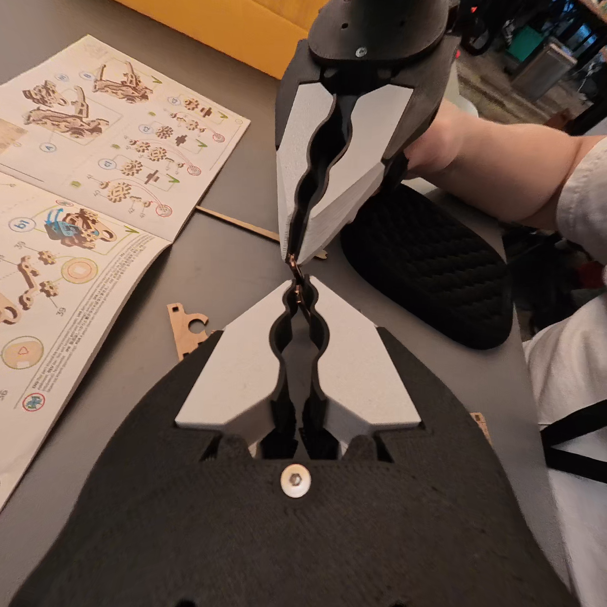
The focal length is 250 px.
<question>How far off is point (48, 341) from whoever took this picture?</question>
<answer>approximately 12.2 cm</answer>
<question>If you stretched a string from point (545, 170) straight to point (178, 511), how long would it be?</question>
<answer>approximately 38.9 cm</answer>
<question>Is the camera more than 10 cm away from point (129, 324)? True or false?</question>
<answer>true</answer>
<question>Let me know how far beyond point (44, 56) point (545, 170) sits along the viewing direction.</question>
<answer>approximately 7.2 cm</answer>
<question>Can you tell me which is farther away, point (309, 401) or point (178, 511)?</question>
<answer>point (309, 401)</answer>
